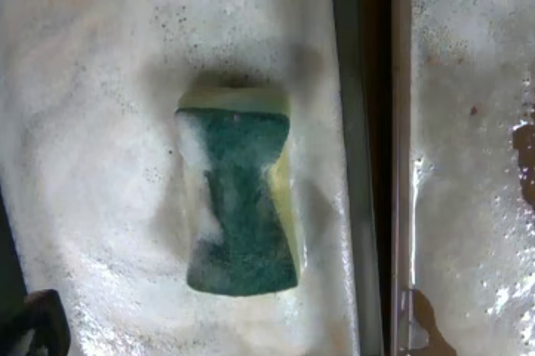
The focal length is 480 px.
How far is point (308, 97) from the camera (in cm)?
23.2
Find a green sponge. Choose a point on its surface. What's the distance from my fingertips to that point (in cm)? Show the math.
Where the fingertips would meet: pixel (301, 314), depth ~ 9.5 cm
Green sponge: pixel (231, 119), depth ~ 20.4 cm
Ahead = object depth - fingertip depth = 20.4 - 9.5 = 10.9 cm
Right of the fingertips ~ -3.0 cm
Down from the fingertips ~ -4.4 cm
Distance = sqrt(ahead**2 + right**2 + down**2) = sqrt(10.9**2 + (-3.0)**2 + (-4.4)**2) = 12.1 cm
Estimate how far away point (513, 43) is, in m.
0.23
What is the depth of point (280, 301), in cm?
25.9
